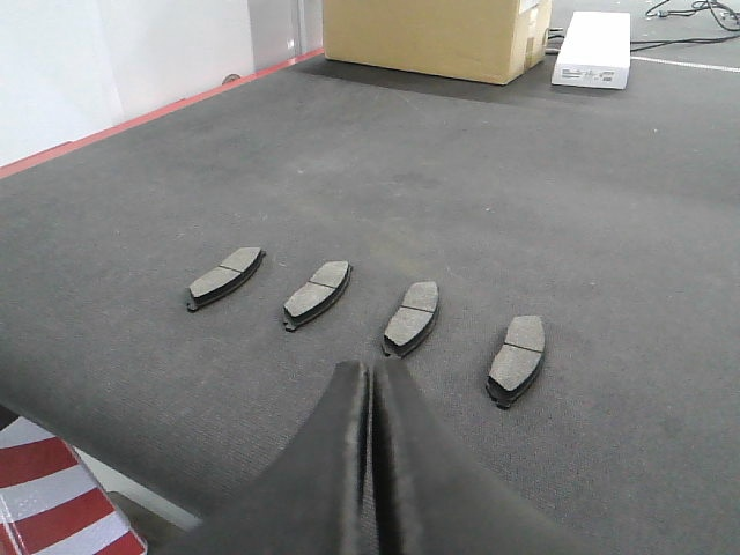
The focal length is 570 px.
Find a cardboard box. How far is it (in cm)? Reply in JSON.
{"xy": [487, 41], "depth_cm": 114.5}
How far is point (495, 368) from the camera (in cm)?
46.7
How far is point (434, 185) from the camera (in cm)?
78.4
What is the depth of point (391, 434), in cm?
9.0
